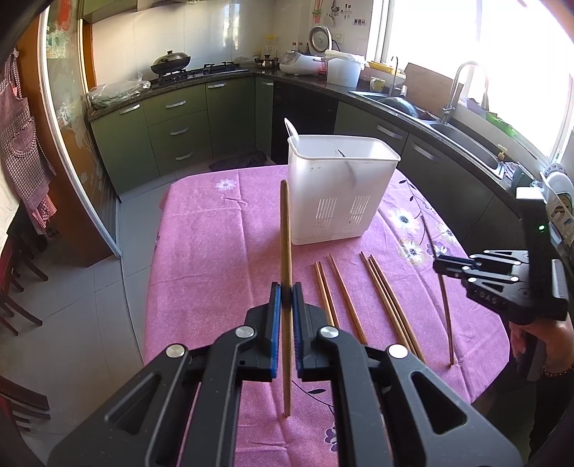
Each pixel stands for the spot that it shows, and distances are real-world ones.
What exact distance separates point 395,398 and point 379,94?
1.371 m

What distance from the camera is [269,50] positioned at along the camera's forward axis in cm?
153.6

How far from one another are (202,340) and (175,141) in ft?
5.295

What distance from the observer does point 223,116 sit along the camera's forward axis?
4.910 ft

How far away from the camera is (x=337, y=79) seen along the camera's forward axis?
1.020m

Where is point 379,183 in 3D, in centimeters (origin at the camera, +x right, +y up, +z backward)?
(12.8, 6.9, -27.3)

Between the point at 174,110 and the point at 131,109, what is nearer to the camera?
the point at 131,109

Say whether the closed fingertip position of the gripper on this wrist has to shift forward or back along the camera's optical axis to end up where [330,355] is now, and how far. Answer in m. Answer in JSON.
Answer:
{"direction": "back", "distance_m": 0.060}

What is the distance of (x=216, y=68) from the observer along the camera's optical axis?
135.1cm

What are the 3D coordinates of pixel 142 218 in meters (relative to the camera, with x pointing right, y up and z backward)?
(-1.017, 0.119, -1.335)

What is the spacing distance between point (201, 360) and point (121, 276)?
52.99 inches

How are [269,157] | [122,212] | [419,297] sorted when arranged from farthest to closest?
[269,157] → [122,212] → [419,297]

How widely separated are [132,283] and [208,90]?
4.497ft

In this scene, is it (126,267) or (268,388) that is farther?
(126,267)

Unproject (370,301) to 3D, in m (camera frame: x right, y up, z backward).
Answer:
(0.121, -0.093, -0.285)

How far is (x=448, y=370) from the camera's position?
205 millimetres

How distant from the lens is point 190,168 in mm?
1684

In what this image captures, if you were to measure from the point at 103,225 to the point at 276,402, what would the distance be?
134.0 cm

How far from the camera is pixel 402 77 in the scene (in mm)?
966

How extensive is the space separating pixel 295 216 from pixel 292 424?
0.262 m

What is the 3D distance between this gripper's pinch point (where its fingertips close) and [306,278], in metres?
0.181

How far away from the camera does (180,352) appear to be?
0.211ft

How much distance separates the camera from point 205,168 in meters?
1.747

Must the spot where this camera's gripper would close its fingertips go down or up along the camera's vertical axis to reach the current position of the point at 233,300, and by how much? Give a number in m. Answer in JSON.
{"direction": "down", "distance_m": 0.051}

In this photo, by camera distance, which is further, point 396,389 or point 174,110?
point 174,110

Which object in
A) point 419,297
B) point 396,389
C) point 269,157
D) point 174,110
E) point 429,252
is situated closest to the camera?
point 396,389

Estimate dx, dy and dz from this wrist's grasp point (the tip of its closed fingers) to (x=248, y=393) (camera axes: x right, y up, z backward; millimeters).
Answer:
(-41, -142, -68)
